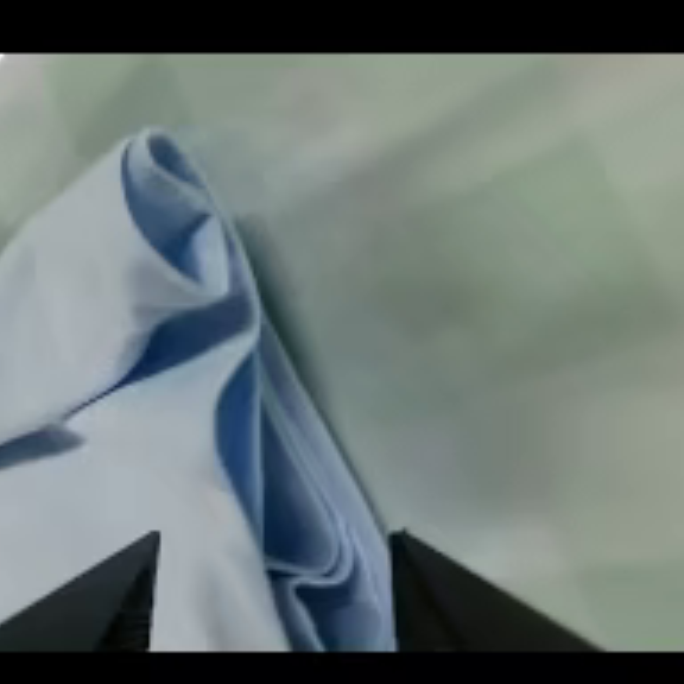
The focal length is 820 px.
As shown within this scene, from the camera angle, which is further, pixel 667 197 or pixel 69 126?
pixel 69 126

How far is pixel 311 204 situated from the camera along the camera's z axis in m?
0.198

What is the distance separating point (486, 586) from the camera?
0.523 feet

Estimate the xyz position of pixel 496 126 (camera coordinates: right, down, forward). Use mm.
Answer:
(31, -43, 172)

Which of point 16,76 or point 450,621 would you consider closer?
point 450,621

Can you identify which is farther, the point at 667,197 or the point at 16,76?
the point at 16,76

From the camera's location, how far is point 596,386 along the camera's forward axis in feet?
0.562

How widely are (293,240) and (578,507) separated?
90 mm

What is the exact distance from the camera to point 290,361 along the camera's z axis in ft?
0.692

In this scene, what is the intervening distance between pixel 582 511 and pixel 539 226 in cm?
6.0

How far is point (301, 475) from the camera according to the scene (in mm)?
205

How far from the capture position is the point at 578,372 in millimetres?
173

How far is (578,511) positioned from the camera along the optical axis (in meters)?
0.175

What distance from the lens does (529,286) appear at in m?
0.176

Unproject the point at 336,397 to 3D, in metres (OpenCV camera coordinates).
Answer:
(-0.001, 0.014, 0.206)

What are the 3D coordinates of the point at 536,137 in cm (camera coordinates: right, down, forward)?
(3.8, -4.0, 16.9)

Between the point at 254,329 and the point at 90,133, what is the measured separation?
3.05 inches

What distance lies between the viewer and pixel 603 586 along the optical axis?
17.9cm

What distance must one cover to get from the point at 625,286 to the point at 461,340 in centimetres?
3.5

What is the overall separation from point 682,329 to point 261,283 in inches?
3.87

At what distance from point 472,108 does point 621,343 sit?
57mm
